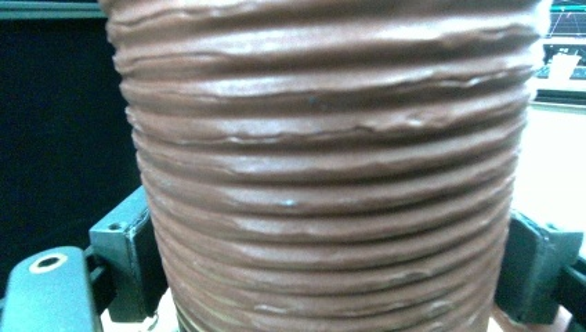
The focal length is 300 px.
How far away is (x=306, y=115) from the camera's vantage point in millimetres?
38

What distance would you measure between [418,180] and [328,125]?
16 mm

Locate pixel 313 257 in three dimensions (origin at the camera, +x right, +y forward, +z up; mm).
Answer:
(3, 44, -13)

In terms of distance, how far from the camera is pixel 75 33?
33.25 inches

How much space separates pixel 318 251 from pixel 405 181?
0.016m

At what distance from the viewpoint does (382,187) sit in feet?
0.138

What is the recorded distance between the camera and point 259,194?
0.043 m

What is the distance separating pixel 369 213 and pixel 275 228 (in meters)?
0.014

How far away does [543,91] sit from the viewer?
80.8cm

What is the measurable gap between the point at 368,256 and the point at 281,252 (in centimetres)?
1.3

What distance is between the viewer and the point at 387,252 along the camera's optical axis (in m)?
0.045

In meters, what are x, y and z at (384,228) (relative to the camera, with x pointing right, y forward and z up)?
(0.014, 0.044, -0.009)

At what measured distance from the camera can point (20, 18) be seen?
2.407 feet

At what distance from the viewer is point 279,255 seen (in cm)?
4.5

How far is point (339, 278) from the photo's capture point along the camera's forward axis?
0.045 metres

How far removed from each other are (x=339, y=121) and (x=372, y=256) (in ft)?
0.069

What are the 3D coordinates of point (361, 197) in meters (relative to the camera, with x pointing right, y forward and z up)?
(0.010, 0.042, -0.004)
